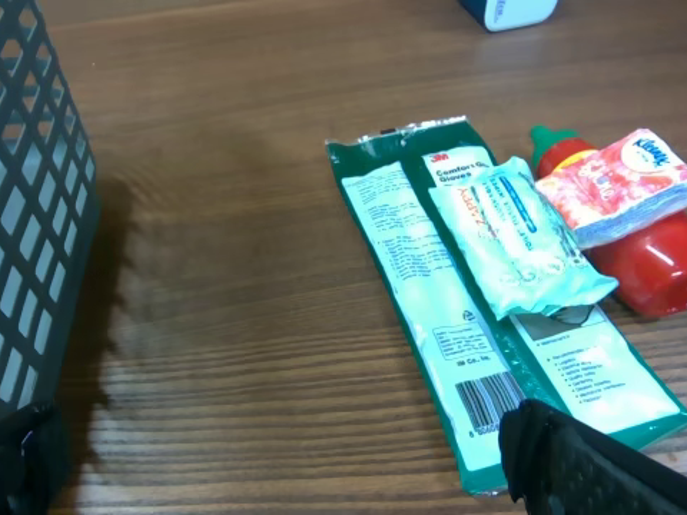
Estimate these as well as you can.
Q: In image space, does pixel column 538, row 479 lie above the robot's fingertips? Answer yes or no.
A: No
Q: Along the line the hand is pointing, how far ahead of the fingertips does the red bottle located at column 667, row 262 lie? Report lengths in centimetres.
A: 17.4 centimetres
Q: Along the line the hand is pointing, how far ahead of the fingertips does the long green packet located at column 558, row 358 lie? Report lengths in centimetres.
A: 15.7 centimetres
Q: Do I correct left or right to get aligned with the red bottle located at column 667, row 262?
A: Right
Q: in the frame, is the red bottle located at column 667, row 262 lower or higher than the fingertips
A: Higher
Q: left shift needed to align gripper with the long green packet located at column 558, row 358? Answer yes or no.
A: No
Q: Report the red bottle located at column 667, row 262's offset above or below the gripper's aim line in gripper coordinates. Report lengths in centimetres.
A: 5.0 centimetres down
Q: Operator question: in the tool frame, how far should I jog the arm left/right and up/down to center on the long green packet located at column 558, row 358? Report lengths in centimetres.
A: 16.4 centimetres to the right; 10.7 centimetres down
